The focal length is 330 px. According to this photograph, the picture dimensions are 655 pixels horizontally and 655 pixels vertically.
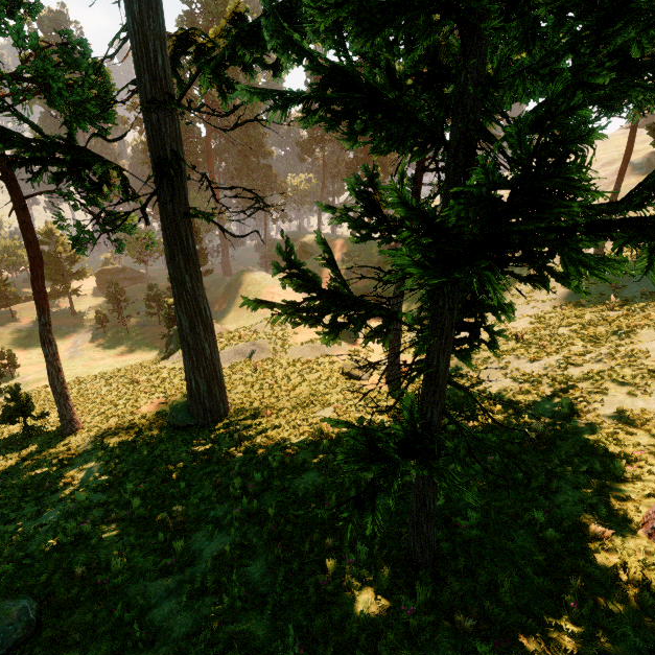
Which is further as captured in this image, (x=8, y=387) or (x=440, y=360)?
(x=8, y=387)

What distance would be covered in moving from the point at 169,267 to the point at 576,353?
1796 cm

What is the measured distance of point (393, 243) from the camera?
162 ft

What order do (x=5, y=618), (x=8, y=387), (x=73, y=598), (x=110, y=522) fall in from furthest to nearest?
(x=8, y=387)
(x=110, y=522)
(x=73, y=598)
(x=5, y=618)

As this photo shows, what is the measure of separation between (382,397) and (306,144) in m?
59.9

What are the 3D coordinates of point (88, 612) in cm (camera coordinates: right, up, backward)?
(-451, -537, -633)

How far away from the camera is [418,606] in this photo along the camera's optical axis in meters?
5.15

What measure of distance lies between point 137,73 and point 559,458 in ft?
61.3

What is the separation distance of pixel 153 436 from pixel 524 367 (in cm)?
1764

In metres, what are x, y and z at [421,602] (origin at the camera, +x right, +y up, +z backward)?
(1.44, -4.21, -5.17)

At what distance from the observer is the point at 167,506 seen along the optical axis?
10091 millimetres

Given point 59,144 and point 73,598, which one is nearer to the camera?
point 73,598

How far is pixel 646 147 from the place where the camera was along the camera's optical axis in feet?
155

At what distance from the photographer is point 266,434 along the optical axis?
14.4 m

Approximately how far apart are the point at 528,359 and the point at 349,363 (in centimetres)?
880

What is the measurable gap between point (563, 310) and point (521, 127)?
81.6 feet

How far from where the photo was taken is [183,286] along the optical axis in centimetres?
1522

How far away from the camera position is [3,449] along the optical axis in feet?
61.6

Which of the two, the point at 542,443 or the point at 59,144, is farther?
the point at 59,144

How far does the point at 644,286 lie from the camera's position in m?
19.7

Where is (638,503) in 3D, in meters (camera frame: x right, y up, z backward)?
(5.81, -3.27, -6.28)

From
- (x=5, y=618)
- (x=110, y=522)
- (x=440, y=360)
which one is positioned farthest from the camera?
(x=110, y=522)

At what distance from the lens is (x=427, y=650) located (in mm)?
4740
